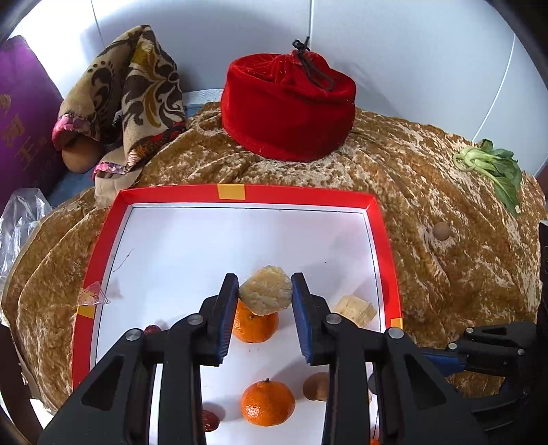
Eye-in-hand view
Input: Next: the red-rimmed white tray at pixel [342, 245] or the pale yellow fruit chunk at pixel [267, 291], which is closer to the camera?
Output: the pale yellow fruit chunk
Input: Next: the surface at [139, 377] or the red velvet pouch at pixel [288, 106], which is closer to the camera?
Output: the surface at [139, 377]
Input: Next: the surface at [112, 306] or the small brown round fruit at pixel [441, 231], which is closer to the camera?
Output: the surface at [112, 306]
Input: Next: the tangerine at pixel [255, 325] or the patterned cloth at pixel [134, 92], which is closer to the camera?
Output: the tangerine
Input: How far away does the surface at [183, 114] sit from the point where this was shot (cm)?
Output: 27.3 centimetres
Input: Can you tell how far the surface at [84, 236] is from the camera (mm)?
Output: 171 millimetres
